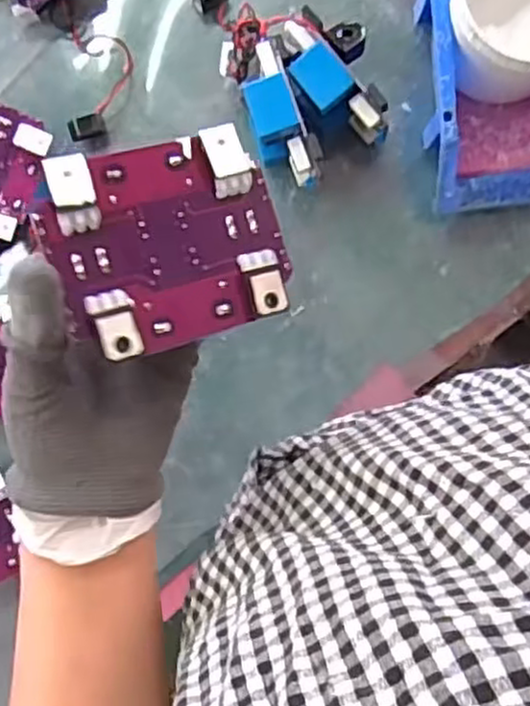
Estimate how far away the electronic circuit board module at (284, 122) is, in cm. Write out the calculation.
Edges: (257, 45), (316, 179)
Actual span ≈ 9.7 cm
Span in the image = √((316 - 257)² + (179 - 45)²) = 146 px
Focal length ≈ 740 px
Depth = focal length × actual span / span in the image = 740 × 9.7 / 146 = 49.2 cm
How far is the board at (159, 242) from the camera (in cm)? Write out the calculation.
Edges: (34, 249), (266, 183)
Actual span ≈ 9.8 cm
Span in the image = √((266 - 34)² + (249 - 183)²) = 241 px
Depth = focal length × actual span / span in the image = 740 × 9.8 / 241 = 30.1 cm
